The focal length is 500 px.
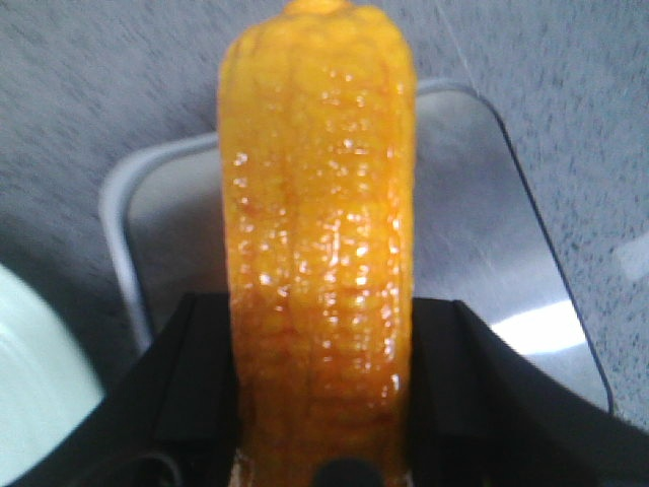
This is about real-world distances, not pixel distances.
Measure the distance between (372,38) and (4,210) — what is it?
146 millimetres

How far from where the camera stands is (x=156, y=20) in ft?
0.661

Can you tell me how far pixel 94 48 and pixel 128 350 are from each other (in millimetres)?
115

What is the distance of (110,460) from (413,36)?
20.9 cm

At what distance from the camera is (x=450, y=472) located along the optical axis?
80 mm

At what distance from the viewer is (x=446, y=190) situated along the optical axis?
0.569ft

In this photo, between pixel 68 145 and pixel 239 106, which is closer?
pixel 239 106

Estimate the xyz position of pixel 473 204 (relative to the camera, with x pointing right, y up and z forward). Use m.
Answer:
(0.052, 0.006, 0.175)

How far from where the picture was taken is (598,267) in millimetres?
223

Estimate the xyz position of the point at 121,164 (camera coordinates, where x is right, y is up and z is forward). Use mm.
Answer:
(-75, 21, 185)

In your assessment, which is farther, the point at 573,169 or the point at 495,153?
the point at 573,169

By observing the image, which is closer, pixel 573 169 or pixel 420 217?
pixel 420 217

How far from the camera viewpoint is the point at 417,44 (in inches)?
8.92

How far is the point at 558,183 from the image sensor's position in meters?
0.227

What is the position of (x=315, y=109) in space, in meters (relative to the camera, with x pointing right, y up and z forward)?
(-0.002, 0.019, 0.086)

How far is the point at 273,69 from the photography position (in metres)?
0.088

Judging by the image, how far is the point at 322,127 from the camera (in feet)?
0.284

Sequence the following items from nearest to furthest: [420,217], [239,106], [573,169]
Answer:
[239,106] → [420,217] → [573,169]

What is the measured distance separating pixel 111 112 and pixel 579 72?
21.4 centimetres

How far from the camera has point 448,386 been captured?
87 millimetres

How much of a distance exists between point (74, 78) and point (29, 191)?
0.046 metres

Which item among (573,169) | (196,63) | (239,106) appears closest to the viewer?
(239,106)

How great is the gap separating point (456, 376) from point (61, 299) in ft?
0.449
